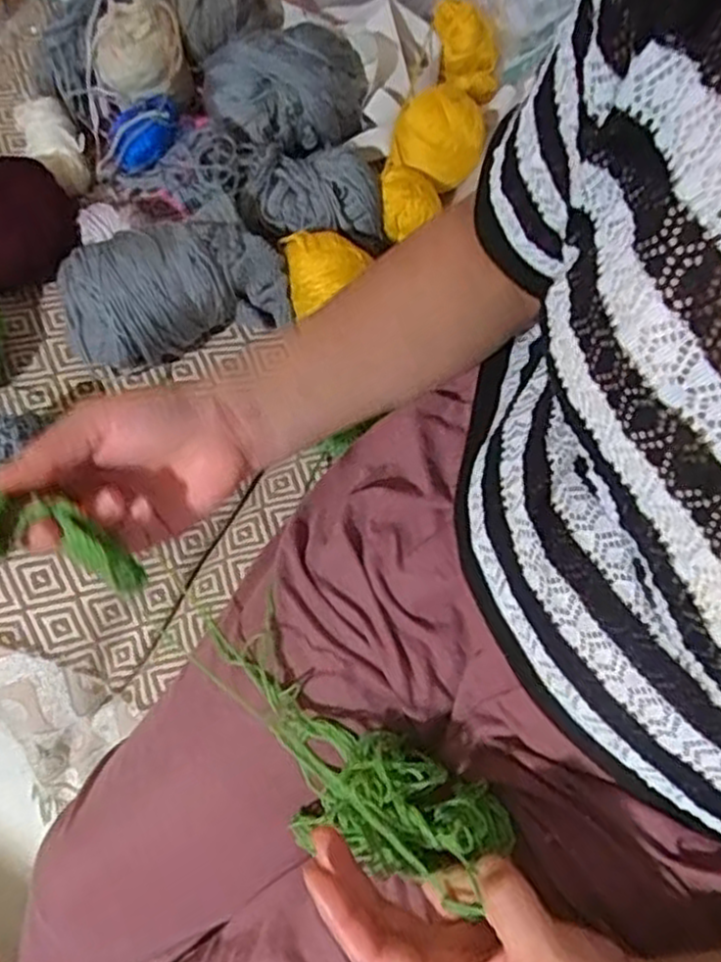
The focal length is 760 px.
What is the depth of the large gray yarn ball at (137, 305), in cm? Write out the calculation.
Opposite edges: (60, 298), (237, 299)
Physical span ≈ 13.0 cm
Span in the image = √((237 − 60)² + (299 − 298)²) = 177 px
Distance from the camera = focal length × physical span / span in the image = 760 × 13.0 / 177 = 55.8 cm
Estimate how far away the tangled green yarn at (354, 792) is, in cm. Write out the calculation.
Opposite edges: (205, 613), (490, 855)
Physical span ≈ 20.1 cm
Span in the image = √((490 − 205)² + (855 − 613)²) = 374 px
Distance from the camera = focal length × physical span / span in the image = 760 × 20.1 / 374 = 40.8 cm
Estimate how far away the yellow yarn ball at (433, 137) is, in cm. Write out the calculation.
Opposite edges: (461, 91), (406, 167)
Physical span ≈ 7.9 cm
Span in the image = √((461 − 406)² + (167 − 91)²) = 94 px
Distance from the camera = focal length × physical span / span in the image = 760 × 7.9 / 94 = 63.9 cm
